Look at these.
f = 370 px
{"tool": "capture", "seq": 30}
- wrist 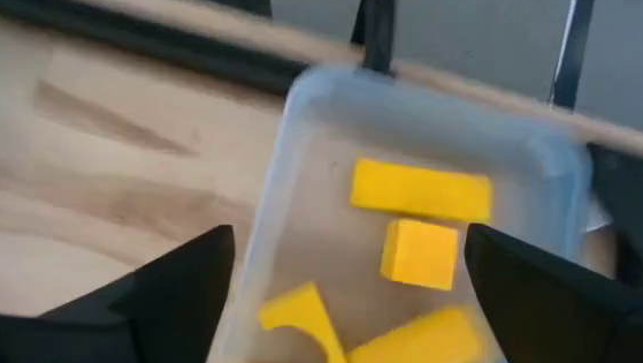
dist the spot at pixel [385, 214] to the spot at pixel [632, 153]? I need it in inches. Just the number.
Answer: 5.8
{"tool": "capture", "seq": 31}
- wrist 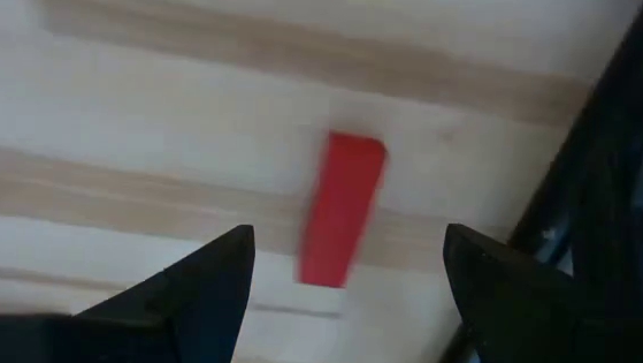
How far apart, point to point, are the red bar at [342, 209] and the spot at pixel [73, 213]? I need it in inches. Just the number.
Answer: 5.2
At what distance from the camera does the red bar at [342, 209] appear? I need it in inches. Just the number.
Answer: 6.8
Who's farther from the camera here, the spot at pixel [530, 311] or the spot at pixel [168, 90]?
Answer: spot at pixel [168, 90]
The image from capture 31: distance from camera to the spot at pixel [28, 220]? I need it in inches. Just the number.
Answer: 7.1
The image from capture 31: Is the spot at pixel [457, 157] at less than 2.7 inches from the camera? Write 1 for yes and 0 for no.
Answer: 0
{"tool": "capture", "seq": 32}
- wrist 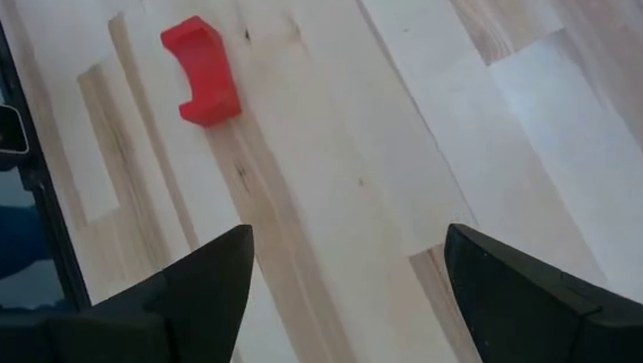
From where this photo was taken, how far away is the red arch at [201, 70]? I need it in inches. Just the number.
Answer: 9.6
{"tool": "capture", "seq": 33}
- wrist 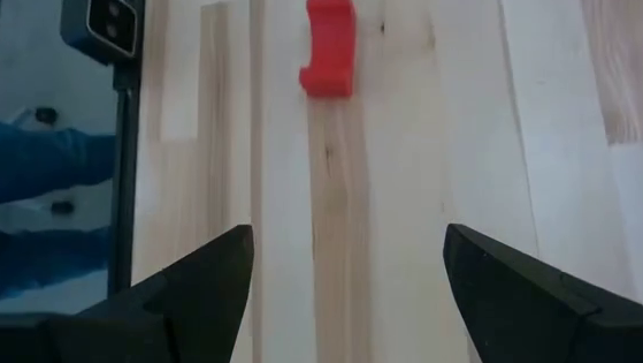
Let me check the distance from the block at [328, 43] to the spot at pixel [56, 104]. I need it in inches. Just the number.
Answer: 59.2
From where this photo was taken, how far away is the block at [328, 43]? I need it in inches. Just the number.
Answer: 9.9
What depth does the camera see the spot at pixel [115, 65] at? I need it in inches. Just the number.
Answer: 11.9
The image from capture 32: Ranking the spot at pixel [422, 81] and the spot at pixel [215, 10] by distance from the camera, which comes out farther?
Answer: spot at pixel [215, 10]
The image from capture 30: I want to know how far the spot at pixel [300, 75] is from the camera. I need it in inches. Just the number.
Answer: 8.4
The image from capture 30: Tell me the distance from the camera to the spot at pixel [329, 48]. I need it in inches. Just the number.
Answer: 8.9
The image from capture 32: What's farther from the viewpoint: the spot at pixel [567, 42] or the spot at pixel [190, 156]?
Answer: spot at pixel [190, 156]
